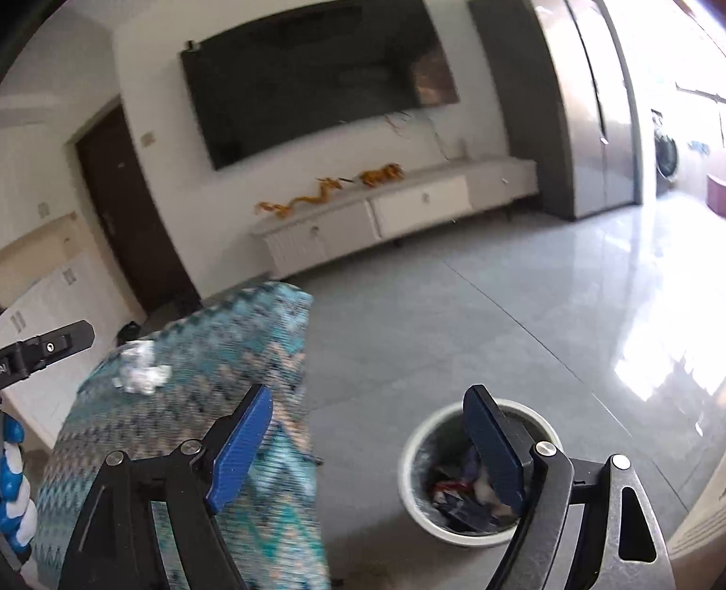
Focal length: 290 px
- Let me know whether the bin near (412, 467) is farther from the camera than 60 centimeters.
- Nope.
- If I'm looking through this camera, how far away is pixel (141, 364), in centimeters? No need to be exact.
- 39 centimeters.
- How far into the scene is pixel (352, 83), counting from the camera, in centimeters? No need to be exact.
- 137 centimeters.
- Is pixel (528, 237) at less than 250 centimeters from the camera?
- Yep.
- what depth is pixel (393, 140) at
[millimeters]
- 1627 millimeters.
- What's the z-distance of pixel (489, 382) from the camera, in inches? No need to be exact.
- 30 inches.
